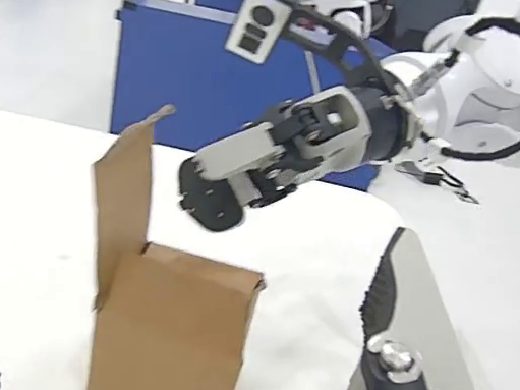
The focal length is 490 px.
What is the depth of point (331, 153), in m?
0.309
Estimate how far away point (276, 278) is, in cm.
45.4
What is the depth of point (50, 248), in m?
0.426
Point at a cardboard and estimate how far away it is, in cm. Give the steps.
Pixel: (172, 321)
Edges: (97, 280), (263, 285)
Apparent size = sqrt((263 - 97)**2 + (285 - 280)**2) = 166 px
Physical size ~ 8.9 cm
Distance from the camera = focal length * physical size / apparent size = 490 * 8.9 / 166 = 26.3 cm
